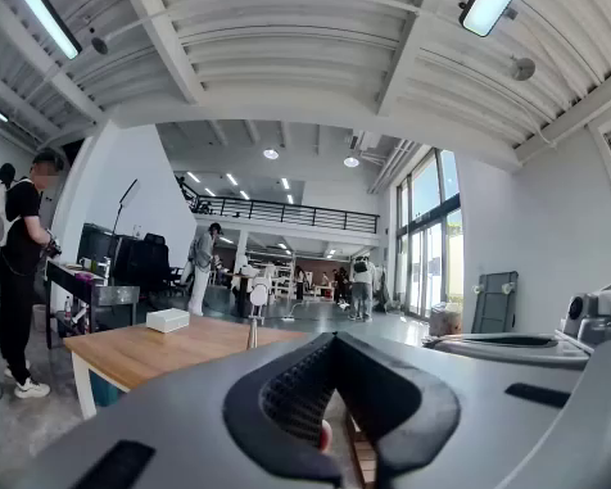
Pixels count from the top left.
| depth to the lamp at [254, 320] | 0.73 metres |
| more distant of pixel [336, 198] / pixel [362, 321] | pixel [336, 198] |
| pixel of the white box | [166, 320] |
